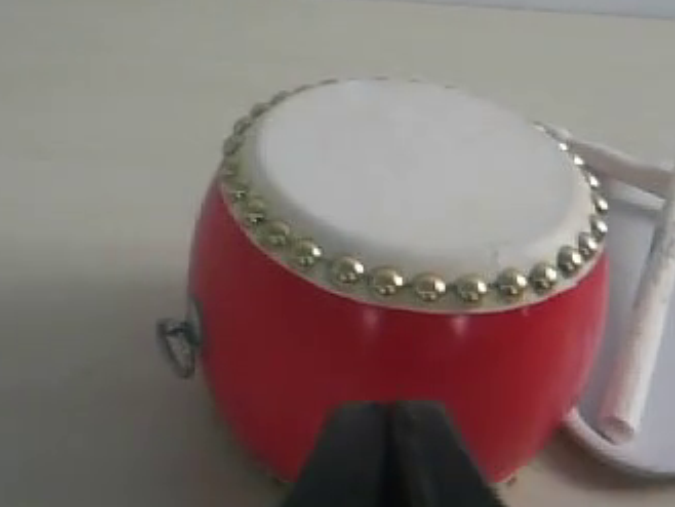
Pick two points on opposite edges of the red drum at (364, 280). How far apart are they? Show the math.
Physical size ≈ 12.9 cm
Edges: (189, 280), (606, 280)
Size in pixels = 606 − 189 = 417 px
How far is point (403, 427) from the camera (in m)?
0.11
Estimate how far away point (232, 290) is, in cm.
29.7
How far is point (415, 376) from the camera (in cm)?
28.0
